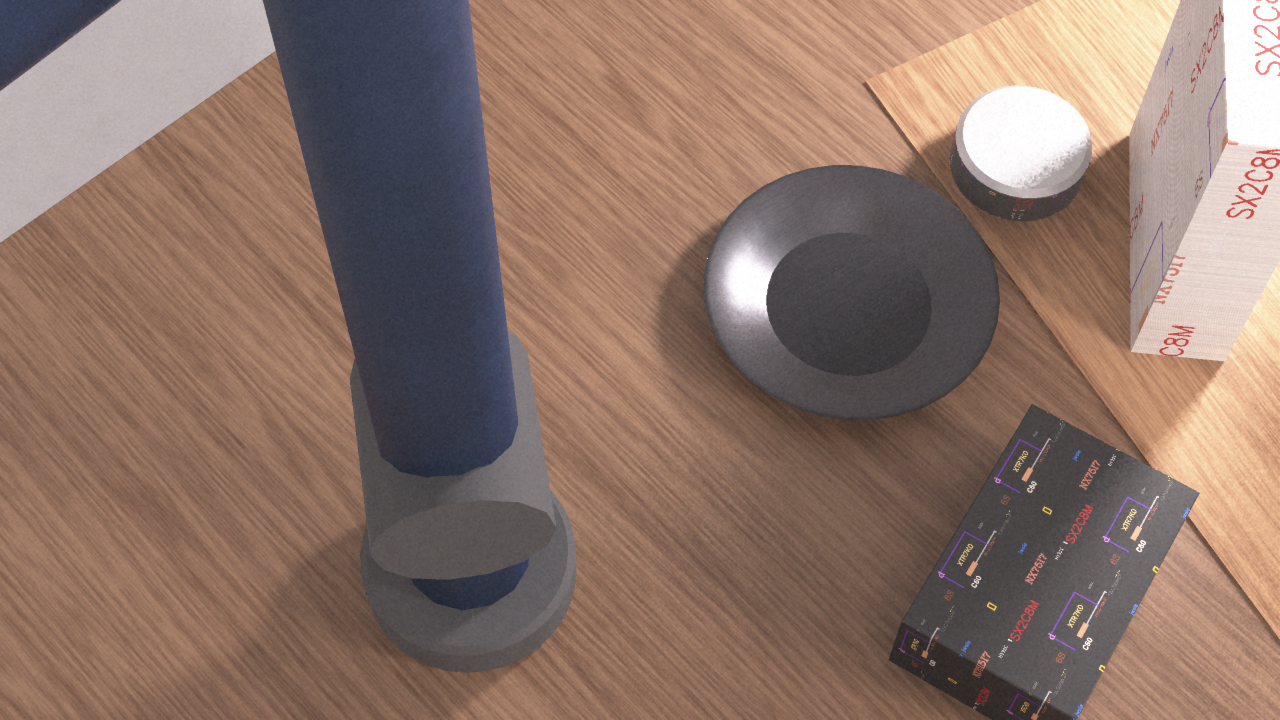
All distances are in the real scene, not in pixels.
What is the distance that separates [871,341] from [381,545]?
0.377m

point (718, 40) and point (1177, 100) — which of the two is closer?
point (1177, 100)

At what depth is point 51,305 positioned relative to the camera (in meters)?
1.243

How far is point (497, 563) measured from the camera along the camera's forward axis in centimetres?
102.8

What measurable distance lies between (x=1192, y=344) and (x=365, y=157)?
652 millimetres

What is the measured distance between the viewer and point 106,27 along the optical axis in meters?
2.508

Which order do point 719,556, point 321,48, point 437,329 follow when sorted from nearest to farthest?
point 321,48 < point 437,329 < point 719,556

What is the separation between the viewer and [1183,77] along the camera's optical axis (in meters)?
1.159

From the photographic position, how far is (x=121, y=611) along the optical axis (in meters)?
1.149

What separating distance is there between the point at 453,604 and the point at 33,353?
320 millimetres

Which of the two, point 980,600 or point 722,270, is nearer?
point 980,600

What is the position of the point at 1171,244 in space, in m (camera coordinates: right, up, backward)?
(0.299, 0.065, -1.146)

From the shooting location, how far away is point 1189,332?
1.204m

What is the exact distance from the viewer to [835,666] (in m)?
1.137

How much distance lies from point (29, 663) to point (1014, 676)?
54.1 centimetres

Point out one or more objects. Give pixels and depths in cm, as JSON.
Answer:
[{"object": "box", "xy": [1042, 574], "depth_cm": 109.9}, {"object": "can", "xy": [1020, 153], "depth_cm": 125.9}]

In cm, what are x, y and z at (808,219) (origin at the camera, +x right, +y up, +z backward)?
(10.5, 8.8, -126.8)

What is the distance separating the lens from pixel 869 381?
47.87 inches
